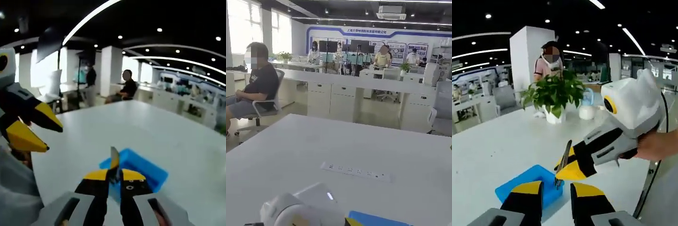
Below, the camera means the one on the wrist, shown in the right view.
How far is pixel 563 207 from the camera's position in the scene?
0.272 m

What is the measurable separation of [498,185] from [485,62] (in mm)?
5806

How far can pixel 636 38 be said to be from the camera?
3.596 m

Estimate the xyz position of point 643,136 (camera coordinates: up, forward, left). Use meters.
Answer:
(-0.031, 0.148, -0.109)

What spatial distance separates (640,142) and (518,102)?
2.829 m

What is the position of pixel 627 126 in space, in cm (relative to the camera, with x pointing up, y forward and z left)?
(-1.5, 13.6, -7.5)

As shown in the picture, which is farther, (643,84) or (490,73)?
(490,73)

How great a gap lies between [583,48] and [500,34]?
137.94 inches

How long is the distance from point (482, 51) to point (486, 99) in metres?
2.715

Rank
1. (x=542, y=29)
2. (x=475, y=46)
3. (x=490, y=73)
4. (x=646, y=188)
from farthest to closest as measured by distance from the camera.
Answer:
1. (x=490, y=73)
2. (x=475, y=46)
3. (x=542, y=29)
4. (x=646, y=188)

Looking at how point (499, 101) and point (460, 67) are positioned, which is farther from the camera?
point (460, 67)

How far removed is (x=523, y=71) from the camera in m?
2.897

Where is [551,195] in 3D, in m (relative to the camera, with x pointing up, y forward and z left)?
(-0.216, 0.279, 0.034)

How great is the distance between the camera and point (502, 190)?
276 millimetres

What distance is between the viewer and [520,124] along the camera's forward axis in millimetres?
837

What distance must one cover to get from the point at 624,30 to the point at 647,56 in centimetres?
222.4

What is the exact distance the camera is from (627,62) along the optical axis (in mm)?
5067

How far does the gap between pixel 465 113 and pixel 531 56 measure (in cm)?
326.2

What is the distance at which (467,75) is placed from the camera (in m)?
3.994

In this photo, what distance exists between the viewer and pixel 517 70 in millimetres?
3026

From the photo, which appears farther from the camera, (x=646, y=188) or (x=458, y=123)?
(x=458, y=123)

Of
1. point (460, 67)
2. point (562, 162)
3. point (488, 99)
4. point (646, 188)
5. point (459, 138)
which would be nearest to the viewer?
point (562, 162)

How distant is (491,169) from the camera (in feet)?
1.351
